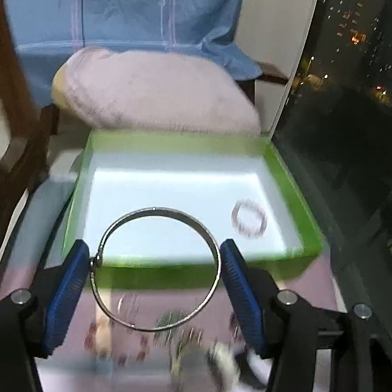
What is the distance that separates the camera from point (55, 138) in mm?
1050

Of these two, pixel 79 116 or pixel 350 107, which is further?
pixel 350 107

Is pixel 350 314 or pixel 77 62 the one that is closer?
pixel 350 314

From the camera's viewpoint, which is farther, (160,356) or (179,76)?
(179,76)

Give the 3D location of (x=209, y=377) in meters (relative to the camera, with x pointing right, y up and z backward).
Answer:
(0.021, -0.183, -0.230)

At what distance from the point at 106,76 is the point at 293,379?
541 millimetres

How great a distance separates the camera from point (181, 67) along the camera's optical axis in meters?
0.581

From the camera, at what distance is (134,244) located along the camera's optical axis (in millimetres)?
324

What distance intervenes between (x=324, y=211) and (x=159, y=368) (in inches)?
37.99

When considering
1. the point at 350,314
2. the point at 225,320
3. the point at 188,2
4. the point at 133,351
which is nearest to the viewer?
the point at 350,314

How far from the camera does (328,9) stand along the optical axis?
868 millimetres

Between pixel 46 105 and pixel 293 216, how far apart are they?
0.826 m

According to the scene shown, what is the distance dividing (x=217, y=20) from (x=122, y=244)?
0.908 meters

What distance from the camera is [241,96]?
0.547 metres

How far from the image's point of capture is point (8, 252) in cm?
24.1

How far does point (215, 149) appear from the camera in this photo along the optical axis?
41.1 centimetres

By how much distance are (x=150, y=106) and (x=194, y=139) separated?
0.313ft

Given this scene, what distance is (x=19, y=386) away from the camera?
0.038 metres

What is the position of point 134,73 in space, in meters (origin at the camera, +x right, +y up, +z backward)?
(-0.120, 0.250, -0.507)

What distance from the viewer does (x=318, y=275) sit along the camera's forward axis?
0.338 m

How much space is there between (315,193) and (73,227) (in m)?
1.031

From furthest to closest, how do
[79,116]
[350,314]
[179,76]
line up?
[179,76]
[79,116]
[350,314]

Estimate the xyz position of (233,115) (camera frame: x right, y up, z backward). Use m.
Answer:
(0.067, 0.137, -0.454)
